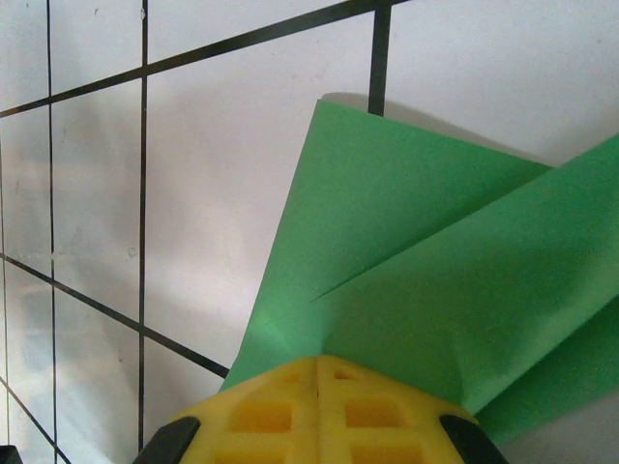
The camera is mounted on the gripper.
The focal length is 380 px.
Query: I'm wondering how far the creased green paper seen at [435, 271] is from the spot at pixel [468, 157].
Result: 2 cm.
Query: I'd like the distance from the camera to the creased green paper seen at [435, 271].
A: 37 cm
B: 12 cm
C: 7 cm
D: 21 cm
Result: C
Query: Which is farther away in this picture, the spot at pixel [309, 104] or the spot at pixel [449, 169]?
A: the spot at pixel [309, 104]
B: the spot at pixel [449, 169]
Result: A
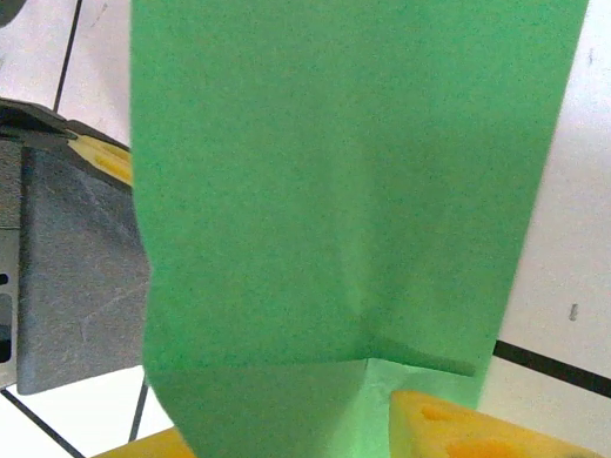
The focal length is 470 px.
Query: I'm wondering how far the spot at pixel [92, 276] is from the spot at pixel [170, 442].
A: 5 cm
B: 3 cm
Result: A
Query: I'd like the distance from the camera to the spot at pixel [517, 270].
A: 17 cm
B: 28 cm
C: 11 cm
Result: C
Query: Which is farther away in this picture, the spot at pixel [170, 442] or the spot at pixel [467, 159]?
A: the spot at pixel [467, 159]
B: the spot at pixel [170, 442]
Result: A
